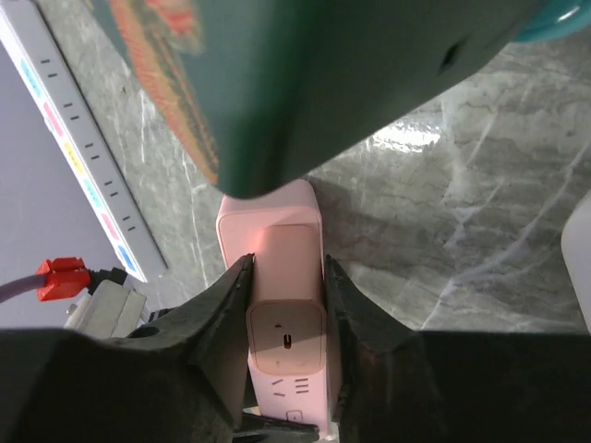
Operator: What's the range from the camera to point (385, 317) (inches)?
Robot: 3.3
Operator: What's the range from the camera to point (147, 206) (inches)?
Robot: 15.0
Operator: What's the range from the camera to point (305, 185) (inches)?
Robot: 6.3
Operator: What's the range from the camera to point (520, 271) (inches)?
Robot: 4.6
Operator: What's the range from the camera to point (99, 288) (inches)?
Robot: 6.9
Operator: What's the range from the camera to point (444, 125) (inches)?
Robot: 4.4
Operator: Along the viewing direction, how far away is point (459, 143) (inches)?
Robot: 4.4
